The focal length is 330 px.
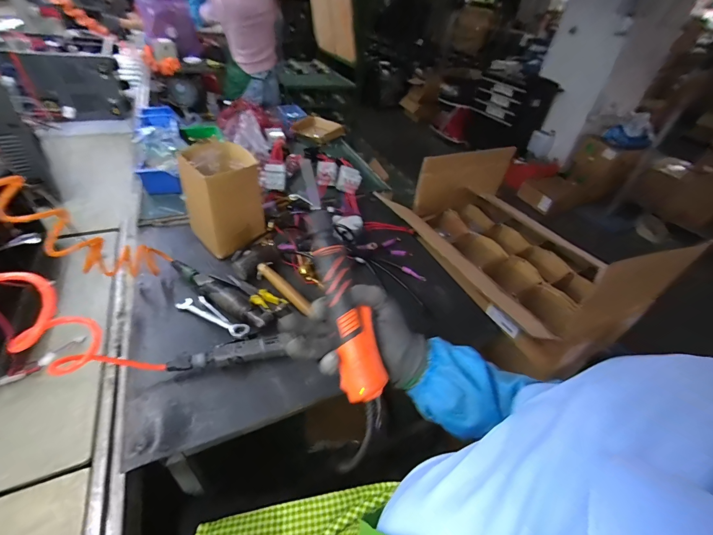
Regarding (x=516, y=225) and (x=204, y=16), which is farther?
(x=204, y=16)

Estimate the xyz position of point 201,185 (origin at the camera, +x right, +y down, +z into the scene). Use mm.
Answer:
(-330, -174, 712)

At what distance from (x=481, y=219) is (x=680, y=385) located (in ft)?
3.530

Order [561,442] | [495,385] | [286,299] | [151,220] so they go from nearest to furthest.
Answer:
[561,442]
[495,385]
[286,299]
[151,220]

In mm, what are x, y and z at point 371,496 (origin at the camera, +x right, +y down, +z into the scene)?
(23, 350, 510)

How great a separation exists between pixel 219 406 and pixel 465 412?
393mm

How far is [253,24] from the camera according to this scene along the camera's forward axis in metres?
2.033

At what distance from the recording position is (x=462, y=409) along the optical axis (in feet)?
1.283

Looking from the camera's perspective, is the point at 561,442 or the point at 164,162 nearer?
the point at 561,442

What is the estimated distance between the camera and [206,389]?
559 millimetres

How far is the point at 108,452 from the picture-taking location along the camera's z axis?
493 millimetres

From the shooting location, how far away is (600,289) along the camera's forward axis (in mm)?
1017

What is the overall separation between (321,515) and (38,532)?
0.364 meters

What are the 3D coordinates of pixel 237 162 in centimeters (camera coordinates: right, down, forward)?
(-29.4, -26.0, 82.9)

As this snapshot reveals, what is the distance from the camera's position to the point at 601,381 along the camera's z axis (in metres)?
0.234

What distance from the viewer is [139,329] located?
25.87 inches

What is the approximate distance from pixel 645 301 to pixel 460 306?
62.7 centimetres

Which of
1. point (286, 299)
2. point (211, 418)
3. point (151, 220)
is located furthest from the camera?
point (151, 220)

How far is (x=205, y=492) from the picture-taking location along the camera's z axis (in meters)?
0.615

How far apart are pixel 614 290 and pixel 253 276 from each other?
1036 mm

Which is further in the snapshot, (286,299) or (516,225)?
(516,225)

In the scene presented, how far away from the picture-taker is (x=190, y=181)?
2.427ft

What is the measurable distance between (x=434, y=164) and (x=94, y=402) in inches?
41.14
